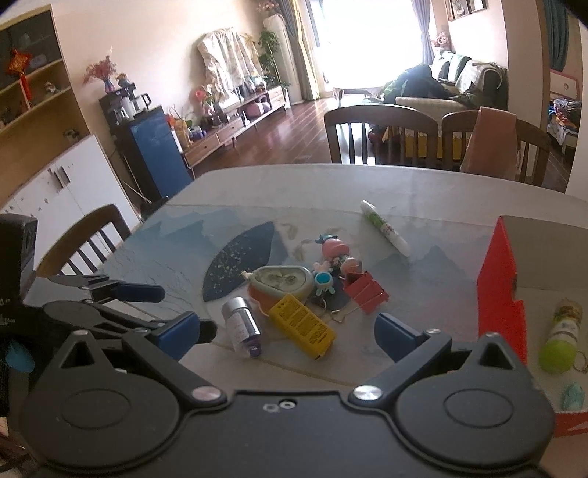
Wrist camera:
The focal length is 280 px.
(1) Does the yellow carton have a width larger than 0.02 metres? Return a boolean.
Solution: True
(2) Guess the length of the yellow carton. (Unit: meters)
Solution: 0.07 metres.
(3) Range to the yellow carton? (Unit: meters)
Solution: 0.27 metres.
